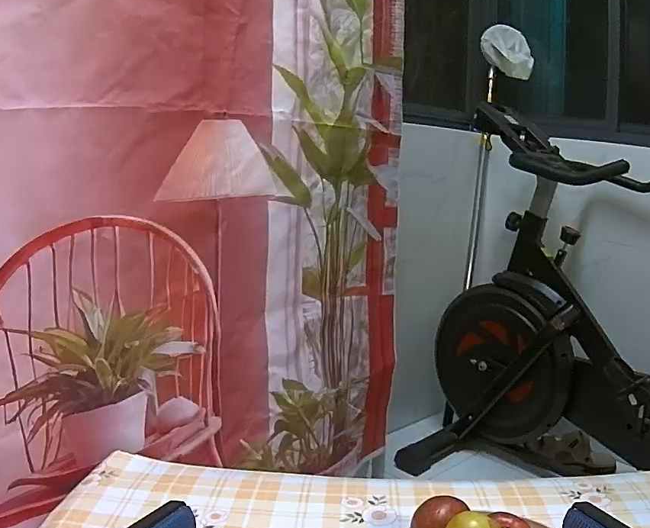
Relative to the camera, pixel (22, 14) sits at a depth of 56 centimetres.
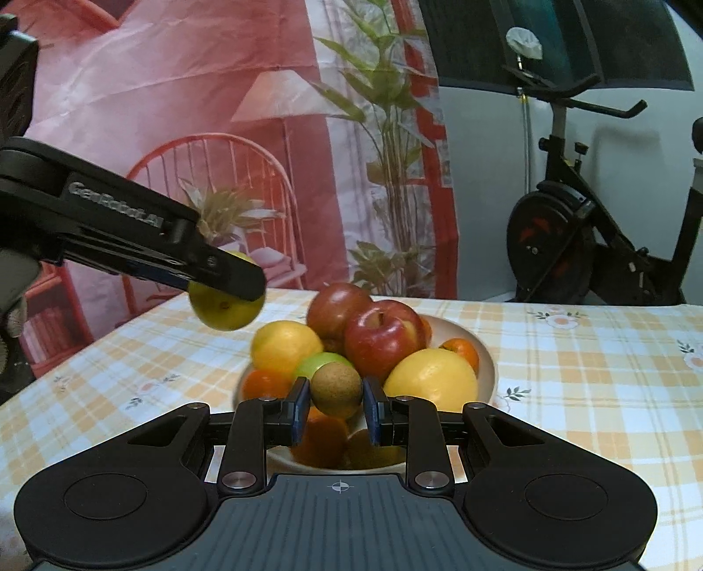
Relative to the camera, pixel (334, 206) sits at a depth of 76 centimetres.
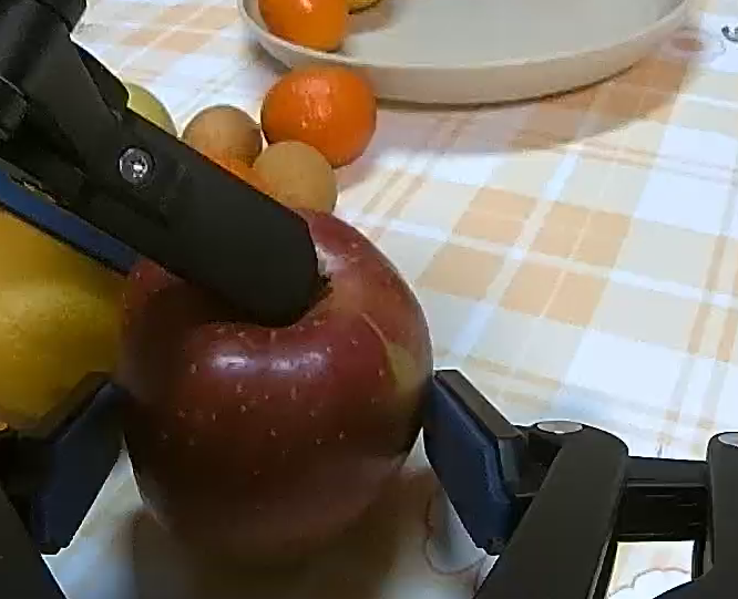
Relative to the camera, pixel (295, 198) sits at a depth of 23 centimetres.
